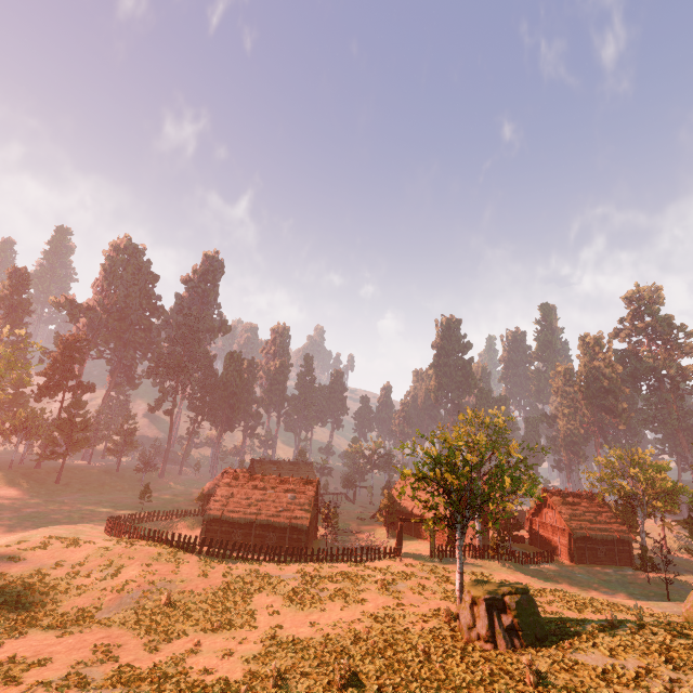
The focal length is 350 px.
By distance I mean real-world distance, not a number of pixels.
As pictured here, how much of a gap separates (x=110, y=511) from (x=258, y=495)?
21.7 meters

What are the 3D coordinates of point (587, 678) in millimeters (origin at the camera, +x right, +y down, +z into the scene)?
(8344, 11494, 12000)

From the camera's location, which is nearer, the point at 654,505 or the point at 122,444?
the point at 654,505

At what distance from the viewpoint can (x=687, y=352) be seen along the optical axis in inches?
3098

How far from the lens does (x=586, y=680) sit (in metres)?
11.9

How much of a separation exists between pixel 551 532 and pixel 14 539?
2261 inches

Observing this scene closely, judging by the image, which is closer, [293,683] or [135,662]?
[293,683]

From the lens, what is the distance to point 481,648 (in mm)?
15391

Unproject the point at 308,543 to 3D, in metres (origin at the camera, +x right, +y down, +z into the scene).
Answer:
(-4.38, 22.37, 39.44)

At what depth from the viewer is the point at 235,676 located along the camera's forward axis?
47.3 ft

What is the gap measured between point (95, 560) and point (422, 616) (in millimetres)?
22855

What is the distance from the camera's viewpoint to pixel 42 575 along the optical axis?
22.5 m

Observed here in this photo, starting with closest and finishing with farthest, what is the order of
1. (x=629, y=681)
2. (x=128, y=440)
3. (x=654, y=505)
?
(x=629, y=681), (x=654, y=505), (x=128, y=440)

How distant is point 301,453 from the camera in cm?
7812

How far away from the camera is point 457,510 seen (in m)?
19.7

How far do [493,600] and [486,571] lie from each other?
2009cm

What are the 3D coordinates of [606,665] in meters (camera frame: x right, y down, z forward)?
(9.59, 11.74, 12.76)

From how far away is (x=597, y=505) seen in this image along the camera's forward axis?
46656mm

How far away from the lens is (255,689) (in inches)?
508

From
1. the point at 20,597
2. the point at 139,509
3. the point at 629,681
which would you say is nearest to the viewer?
the point at 629,681

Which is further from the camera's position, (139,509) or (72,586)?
(139,509)

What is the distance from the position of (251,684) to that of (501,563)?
106 ft

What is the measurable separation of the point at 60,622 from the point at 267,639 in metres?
11.0
